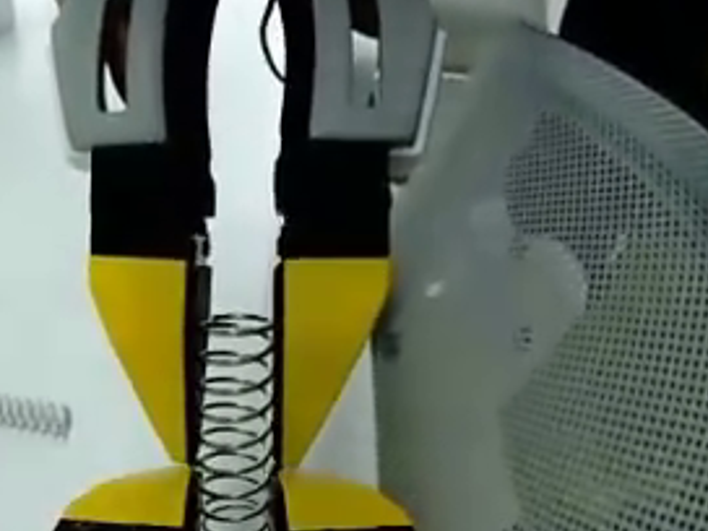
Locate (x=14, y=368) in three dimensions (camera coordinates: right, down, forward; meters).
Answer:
(-0.173, 0.058, 0.243)

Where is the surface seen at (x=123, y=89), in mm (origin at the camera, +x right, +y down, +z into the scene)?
(-46, -36, 100)

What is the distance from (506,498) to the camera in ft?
0.679

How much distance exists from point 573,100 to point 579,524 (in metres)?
0.175

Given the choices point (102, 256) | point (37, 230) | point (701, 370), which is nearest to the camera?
point (102, 256)

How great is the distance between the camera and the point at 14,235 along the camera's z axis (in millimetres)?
319

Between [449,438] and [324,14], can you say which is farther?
[449,438]

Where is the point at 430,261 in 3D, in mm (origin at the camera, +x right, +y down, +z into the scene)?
(41, -2, 291)

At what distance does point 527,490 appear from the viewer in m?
0.201

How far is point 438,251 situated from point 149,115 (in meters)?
0.209

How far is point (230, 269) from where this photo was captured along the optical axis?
0.322 metres

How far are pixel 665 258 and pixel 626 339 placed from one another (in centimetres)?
3.2

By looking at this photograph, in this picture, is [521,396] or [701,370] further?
[521,396]

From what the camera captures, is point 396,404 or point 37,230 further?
point 37,230

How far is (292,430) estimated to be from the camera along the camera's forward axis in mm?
109

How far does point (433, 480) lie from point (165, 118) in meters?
0.201

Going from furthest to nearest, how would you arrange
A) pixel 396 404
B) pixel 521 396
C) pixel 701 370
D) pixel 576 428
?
pixel 396 404 > pixel 521 396 > pixel 576 428 > pixel 701 370

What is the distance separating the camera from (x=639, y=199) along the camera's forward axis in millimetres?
196

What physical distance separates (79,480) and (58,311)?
4.35 inches

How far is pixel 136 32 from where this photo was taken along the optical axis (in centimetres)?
9.7

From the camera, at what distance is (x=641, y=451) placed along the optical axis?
0.162m

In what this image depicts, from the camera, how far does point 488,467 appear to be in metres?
0.222

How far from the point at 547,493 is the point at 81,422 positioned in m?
0.206
